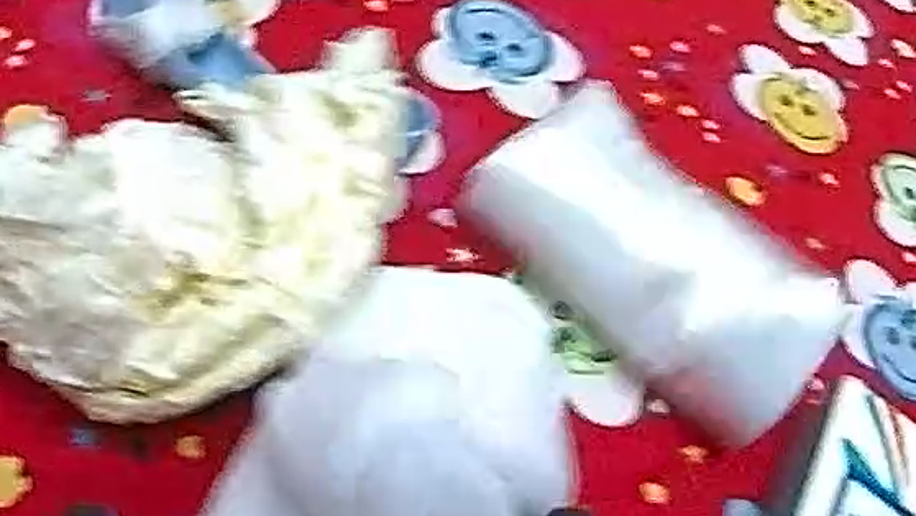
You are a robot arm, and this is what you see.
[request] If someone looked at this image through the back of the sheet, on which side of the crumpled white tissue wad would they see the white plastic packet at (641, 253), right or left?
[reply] left
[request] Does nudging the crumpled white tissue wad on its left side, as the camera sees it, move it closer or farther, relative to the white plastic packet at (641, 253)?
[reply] closer
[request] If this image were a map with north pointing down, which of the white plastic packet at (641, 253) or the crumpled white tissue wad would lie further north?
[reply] the crumpled white tissue wad
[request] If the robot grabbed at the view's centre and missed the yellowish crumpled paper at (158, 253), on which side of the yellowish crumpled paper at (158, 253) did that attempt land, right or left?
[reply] right
